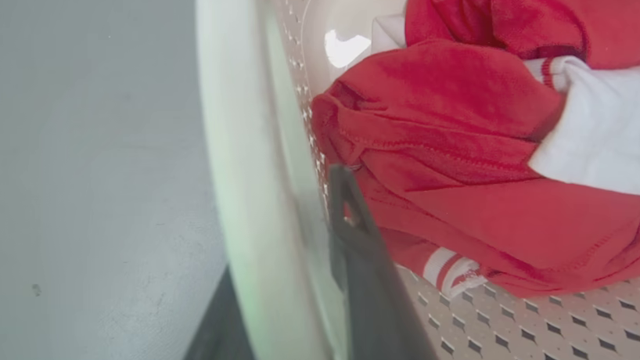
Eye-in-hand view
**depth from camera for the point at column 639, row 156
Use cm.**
18.9 cm from the camera.

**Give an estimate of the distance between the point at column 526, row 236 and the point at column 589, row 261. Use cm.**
About 3.9 cm.

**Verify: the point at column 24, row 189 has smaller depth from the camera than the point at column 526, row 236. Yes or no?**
No

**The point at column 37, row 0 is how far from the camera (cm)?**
It's 39.6 cm away.

